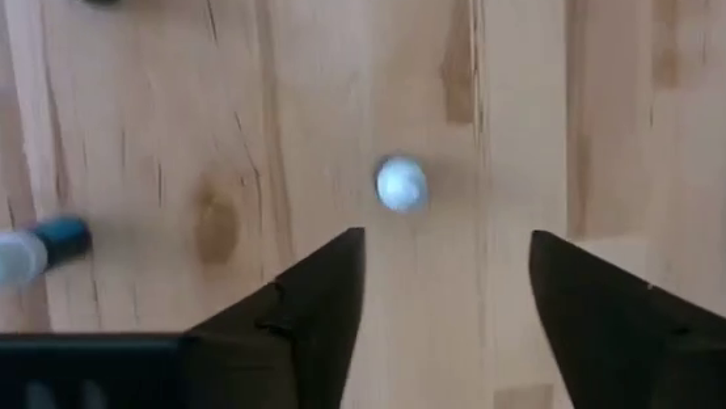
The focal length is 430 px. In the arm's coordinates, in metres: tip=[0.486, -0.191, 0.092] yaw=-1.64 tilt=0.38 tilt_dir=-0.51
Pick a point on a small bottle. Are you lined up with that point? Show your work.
Small bottle: at (30, 251)
Going straight down, the gripper lands at: (410, 220)
Offset right in the image ≈ -0.131 m
Offset up in the image ≈ -0.004 m
Image right, in the arm's axes = (cos(yaw), sin(yaw)) = (cos(-1.64), sin(-1.64)) = (-0.069, -0.998)
Image up, in the arm's axes = (-sin(yaw), cos(yaw)) = (0.998, -0.069)
Move = offset right * image right + offset up * image up = -0.131 * (-0.069, -0.998) + (-0.004) * (0.998, -0.069) = (0.005, 0.131) m
Target = tip + move = (0.486, -0.191) + (0.005, 0.131) = (0.491, -0.060) m
Length of the move = sqrt(0.005^2 + 0.131^2) = 0.131 m
Lined up (within 0.02 m)? 0.131 >= 0.02, so no
